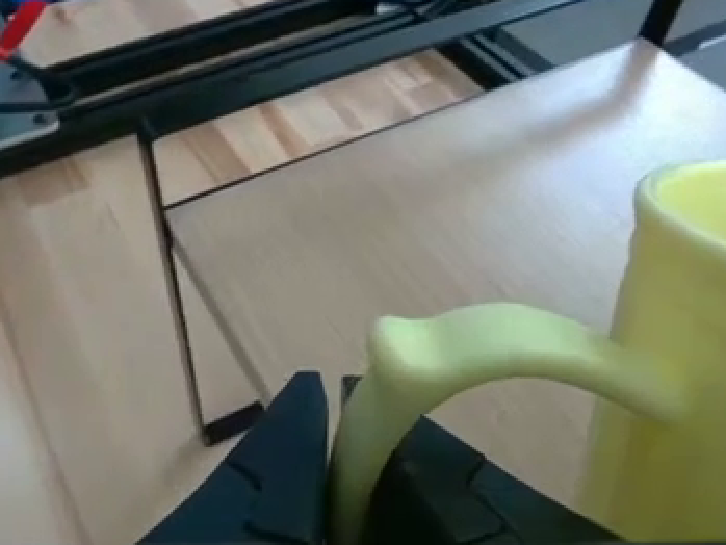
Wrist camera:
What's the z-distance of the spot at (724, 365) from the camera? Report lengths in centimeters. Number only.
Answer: 9.1
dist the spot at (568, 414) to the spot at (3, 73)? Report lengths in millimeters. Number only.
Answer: 401
